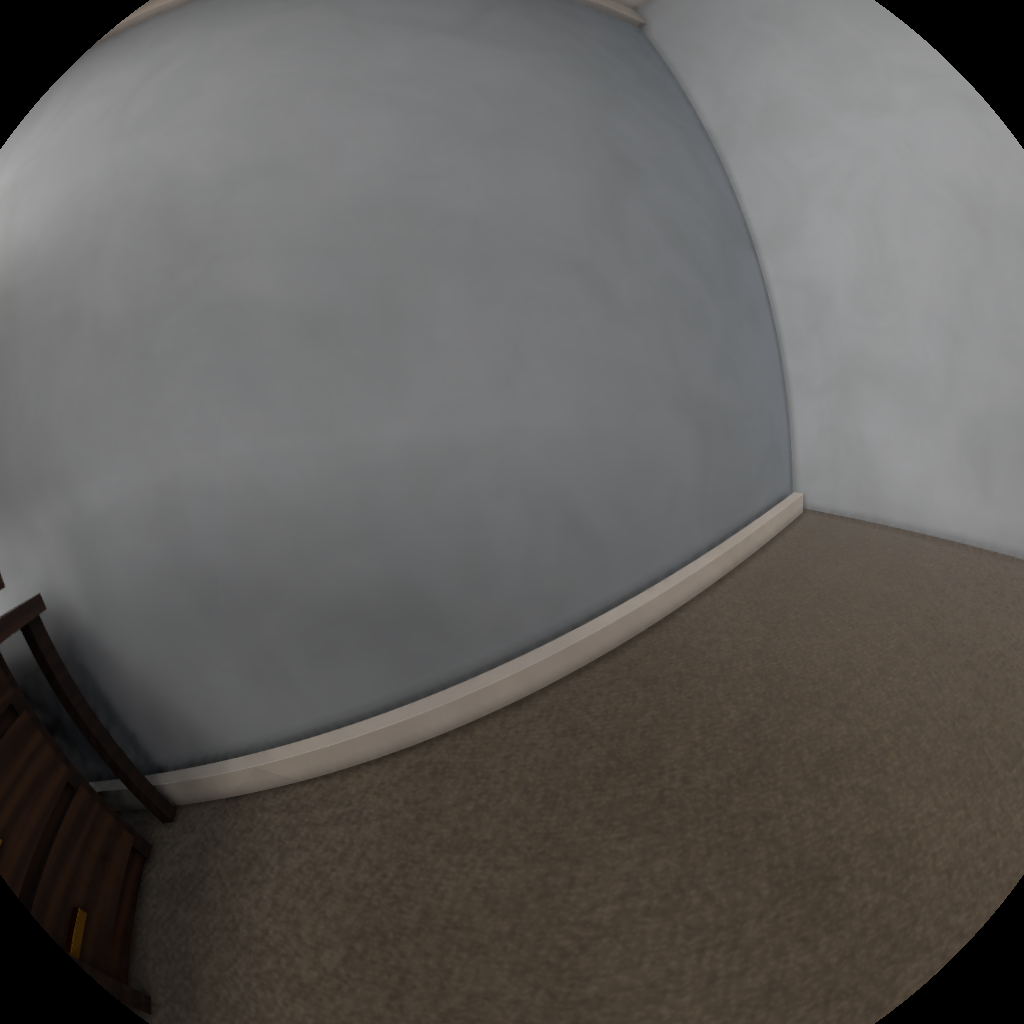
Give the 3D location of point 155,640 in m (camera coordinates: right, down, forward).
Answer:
(-0.806, 0.291, 0.548)

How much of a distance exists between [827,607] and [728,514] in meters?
0.510

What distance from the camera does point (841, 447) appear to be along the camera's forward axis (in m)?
1.138

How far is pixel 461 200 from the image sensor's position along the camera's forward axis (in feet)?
2.199

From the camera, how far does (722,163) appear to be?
99.7 cm

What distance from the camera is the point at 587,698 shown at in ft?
2.672

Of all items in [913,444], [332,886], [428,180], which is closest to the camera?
[332,886]

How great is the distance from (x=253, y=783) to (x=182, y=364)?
38.11 inches

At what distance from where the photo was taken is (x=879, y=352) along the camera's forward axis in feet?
2.752

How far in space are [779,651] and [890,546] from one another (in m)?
0.771

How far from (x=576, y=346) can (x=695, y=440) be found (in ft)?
1.661

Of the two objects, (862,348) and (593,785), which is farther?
(862,348)

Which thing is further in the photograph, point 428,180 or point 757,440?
point 757,440

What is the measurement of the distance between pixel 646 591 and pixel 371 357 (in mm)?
933

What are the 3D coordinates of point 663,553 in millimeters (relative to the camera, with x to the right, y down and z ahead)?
(464, 127, 1092)

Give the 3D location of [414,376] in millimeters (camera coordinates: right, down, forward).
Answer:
(-198, -275, 718)

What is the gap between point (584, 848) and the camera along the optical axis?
450 mm

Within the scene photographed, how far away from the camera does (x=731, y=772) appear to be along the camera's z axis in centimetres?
49.9

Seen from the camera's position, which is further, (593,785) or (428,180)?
(428,180)

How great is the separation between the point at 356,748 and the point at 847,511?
1.952 metres

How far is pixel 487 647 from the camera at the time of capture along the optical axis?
2.930 feet

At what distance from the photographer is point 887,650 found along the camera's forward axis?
553mm

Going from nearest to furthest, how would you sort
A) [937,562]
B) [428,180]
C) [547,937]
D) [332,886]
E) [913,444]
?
[547,937]
[332,886]
[428,180]
[937,562]
[913,444]
